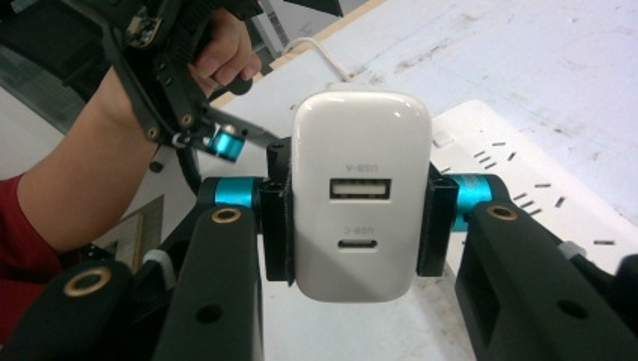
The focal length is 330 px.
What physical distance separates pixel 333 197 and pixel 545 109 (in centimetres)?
25.3

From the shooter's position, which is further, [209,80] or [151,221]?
[151,221]

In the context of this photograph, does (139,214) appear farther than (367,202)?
Yes

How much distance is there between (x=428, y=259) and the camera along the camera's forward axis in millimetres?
94

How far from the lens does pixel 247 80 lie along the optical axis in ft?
0.820

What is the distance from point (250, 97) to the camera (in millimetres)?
498

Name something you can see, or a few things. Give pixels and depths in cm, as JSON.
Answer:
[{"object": "smaller USB-C port", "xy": [358, 244], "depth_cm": 9.2}, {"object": "USB-A port", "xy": [360, 187], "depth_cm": 8.6}]

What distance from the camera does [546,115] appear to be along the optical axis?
25.4cm

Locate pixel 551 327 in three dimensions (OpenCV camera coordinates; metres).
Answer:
(0.034, 0.022, 0.048)

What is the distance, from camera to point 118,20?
0.172 meters

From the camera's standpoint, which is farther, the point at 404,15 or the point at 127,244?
the point at 127,244

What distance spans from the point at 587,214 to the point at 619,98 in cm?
13.0

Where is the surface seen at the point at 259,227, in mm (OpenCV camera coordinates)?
(-16, 13, 91)

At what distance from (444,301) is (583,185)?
0.332 ft

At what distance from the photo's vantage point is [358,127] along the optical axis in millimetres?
81

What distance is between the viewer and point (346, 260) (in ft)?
0.302

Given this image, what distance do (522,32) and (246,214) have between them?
374mm

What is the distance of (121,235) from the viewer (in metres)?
1.570
